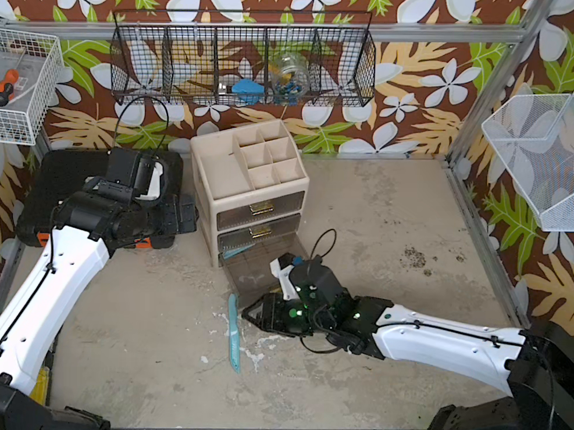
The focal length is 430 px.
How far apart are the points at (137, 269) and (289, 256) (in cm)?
39.6
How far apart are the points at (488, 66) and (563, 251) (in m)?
0.47
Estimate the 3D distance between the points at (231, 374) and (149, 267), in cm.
31.3
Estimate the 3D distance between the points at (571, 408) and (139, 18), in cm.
96.8
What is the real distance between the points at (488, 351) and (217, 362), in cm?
52.7
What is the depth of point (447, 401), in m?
0.83
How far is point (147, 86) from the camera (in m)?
1.10
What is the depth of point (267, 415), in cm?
80.9
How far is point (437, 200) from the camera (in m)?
1.15
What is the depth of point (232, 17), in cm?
94.5
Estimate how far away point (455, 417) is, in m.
0.64
